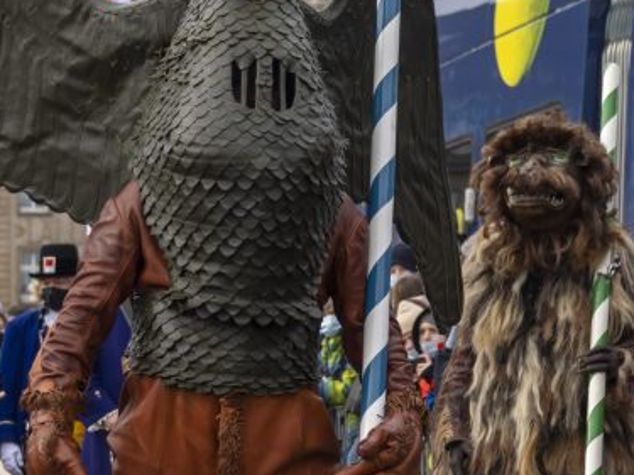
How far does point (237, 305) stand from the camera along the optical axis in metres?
6.52

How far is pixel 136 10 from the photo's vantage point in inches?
278

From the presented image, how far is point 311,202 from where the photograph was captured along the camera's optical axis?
260 inches

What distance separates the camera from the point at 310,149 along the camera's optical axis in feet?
21.6

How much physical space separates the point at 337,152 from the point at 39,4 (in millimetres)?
1078

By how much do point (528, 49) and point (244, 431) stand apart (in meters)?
8.39

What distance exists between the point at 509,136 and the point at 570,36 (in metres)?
4.72

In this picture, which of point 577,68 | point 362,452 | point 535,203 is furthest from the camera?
point 577,68

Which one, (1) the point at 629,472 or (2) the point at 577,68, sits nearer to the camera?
(1) the point at 629,472

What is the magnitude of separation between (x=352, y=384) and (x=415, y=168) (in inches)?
244

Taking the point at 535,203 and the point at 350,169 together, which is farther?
the point at 535,203

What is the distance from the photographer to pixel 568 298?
9.35m

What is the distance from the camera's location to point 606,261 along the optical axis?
30.6ft

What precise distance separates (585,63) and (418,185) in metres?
6.23

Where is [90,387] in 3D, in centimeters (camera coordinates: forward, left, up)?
(1274, 115, -76)

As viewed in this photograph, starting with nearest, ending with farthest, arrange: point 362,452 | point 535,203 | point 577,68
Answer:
point 362,452 → point 535,203 → point 577,68

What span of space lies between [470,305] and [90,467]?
3.65m

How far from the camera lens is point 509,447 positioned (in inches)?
368

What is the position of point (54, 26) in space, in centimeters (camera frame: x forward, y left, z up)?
(718, 75, 60)

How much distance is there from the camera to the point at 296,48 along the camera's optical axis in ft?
21.8

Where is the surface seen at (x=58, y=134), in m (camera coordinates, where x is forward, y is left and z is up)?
(7.21, 0.74, 0.30)

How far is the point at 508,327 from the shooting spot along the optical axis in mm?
9441

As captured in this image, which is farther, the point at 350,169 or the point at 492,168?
the point at 492,168
